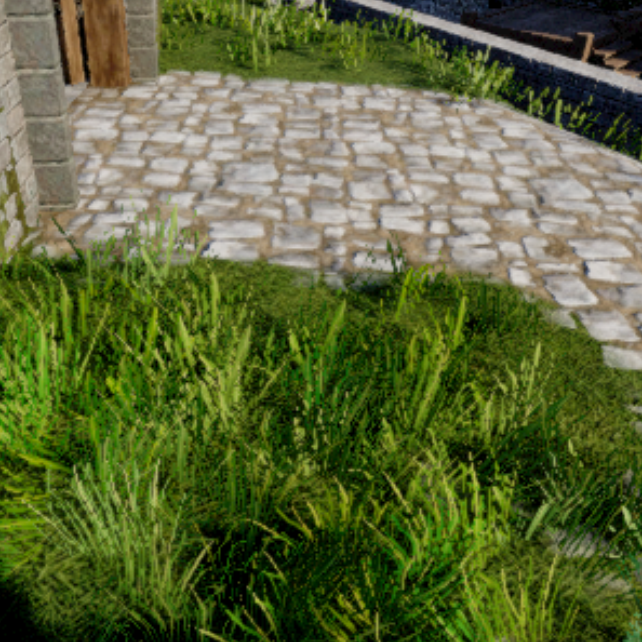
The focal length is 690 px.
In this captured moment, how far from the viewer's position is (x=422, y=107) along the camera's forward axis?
313 inches

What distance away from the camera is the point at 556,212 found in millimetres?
5940

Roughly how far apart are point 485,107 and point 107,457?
6564mm

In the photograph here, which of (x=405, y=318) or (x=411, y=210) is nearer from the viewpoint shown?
(x=405, y=318)

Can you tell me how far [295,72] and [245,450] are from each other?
22.0 feet

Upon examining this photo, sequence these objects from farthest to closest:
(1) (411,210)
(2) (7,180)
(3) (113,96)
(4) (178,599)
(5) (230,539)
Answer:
(3) (113,96) → (1) (411,210) → (2) (7,180) → (5) (230,539) → (4) (178,599)

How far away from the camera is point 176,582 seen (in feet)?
9.46

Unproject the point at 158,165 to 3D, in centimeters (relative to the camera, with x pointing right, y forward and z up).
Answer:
(-152, 621, 144)

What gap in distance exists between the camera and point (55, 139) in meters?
5.04

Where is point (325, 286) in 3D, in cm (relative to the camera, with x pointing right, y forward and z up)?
(1, 480, 25)

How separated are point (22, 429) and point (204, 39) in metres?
7.97

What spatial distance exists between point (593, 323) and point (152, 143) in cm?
430

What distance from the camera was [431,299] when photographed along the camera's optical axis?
4805 mm

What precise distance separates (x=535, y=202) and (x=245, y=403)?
352 cm

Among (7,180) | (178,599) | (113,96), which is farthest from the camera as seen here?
(113,96)

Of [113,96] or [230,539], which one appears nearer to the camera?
[230,539]

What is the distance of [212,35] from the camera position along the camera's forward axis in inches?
394

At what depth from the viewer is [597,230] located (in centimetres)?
573

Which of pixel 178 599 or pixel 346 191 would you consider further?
pixel 346 191

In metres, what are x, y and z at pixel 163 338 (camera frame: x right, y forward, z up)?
(-0.93, 3.93, -0.09)

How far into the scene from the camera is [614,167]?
6.88 m

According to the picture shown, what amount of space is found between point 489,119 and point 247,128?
2.70m

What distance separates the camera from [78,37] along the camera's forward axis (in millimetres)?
7564
